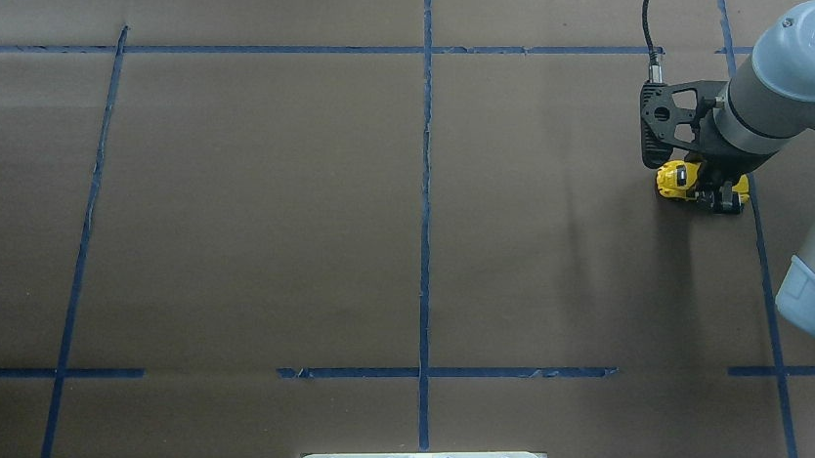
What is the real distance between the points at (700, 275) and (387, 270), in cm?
36.4
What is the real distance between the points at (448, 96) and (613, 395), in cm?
40.1
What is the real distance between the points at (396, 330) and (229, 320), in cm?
19.0
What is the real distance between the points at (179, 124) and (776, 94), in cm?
67.4
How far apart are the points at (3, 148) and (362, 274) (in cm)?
47.5
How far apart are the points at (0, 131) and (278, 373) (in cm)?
46.7
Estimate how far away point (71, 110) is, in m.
0.86
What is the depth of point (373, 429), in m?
0.74
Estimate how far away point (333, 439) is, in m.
0.73
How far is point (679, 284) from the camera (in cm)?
79.3
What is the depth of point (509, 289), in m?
0.79
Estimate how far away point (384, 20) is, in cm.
91.2
